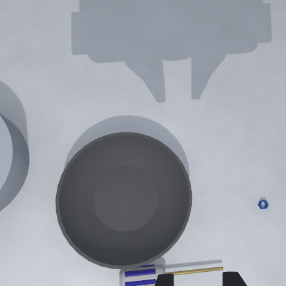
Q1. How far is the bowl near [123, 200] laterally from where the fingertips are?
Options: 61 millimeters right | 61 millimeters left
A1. 61 millimeters left

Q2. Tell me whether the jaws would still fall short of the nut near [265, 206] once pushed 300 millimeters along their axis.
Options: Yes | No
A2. No

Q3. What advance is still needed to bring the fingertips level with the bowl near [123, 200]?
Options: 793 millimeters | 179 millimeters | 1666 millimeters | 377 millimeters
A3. 179 millimeters

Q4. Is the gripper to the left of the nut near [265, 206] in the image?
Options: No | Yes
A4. Yes

